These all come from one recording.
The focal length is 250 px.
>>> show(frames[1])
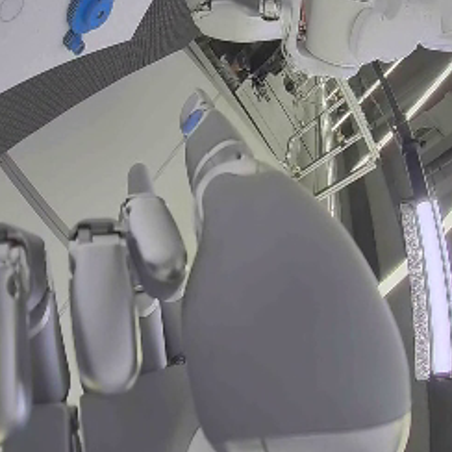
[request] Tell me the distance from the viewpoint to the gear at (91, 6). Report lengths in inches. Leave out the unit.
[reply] 7.9
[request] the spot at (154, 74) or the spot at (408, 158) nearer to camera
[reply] spot at (408, 158)
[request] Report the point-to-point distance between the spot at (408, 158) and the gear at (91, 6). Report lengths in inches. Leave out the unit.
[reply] 31.1
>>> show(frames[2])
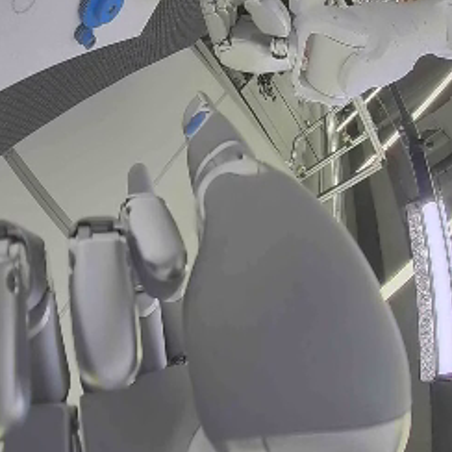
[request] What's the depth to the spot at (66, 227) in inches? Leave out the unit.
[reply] 34.4
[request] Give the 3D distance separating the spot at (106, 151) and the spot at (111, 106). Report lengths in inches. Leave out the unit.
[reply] 7.1
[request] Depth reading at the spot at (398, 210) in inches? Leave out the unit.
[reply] 105.8
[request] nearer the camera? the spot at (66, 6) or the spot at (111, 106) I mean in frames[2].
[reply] spot at (66, 6)
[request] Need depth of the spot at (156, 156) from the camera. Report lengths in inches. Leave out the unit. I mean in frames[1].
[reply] 49.7
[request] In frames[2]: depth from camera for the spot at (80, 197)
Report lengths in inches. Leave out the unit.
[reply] 37.8
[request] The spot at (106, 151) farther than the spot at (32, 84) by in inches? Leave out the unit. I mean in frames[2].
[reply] 32.3
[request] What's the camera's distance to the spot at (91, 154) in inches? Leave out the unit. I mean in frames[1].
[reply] 39.6
